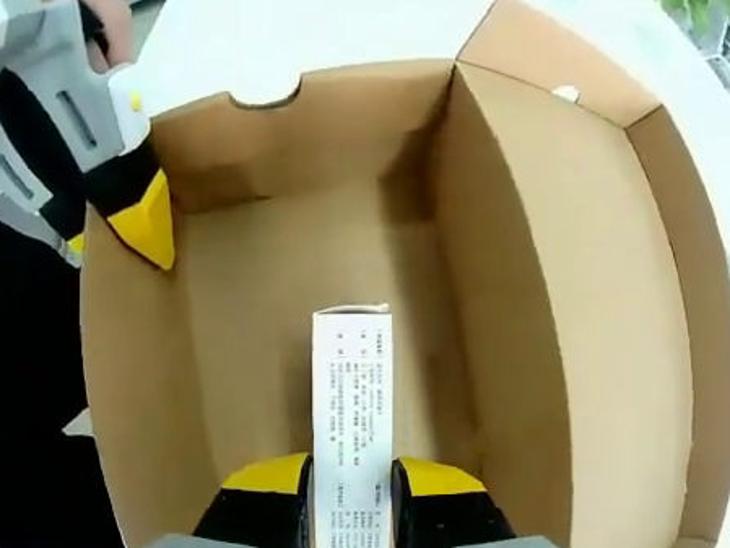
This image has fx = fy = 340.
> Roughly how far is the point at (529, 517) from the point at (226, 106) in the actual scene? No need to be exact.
Around 20 cm, point to point.
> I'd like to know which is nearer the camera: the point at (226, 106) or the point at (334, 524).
The nearer one is the point at (334, 524).
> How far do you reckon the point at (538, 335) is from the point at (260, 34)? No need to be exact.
The distance is about 14 cm.
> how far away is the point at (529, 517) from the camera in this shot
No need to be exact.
Roughly 10 cm.
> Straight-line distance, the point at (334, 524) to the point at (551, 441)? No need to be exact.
The distance is about 8 cm.
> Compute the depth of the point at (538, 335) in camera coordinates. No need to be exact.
Looks like 10 cm.
